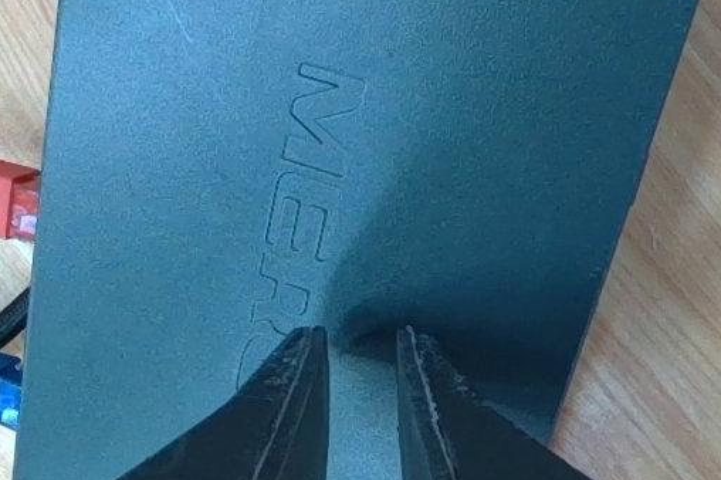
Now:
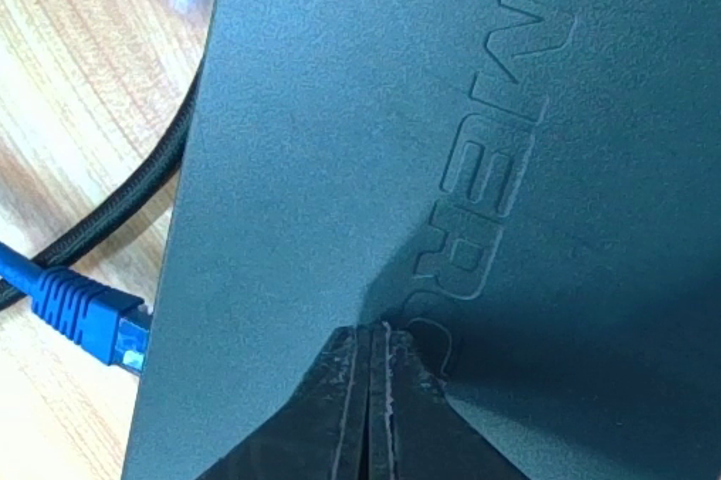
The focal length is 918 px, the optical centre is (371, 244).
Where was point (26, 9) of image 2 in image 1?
out of view
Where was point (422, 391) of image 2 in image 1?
on the gripper
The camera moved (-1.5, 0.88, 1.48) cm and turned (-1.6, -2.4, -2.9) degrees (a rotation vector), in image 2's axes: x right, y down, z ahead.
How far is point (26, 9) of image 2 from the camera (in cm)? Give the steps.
Match in image 1: out of view, so can't triangulate
Depth ≈ 19.9 cm
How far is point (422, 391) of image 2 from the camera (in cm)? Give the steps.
Match in image 1: it moves with the camera, so can't triangulate
Depth ≈ 11.2 cm
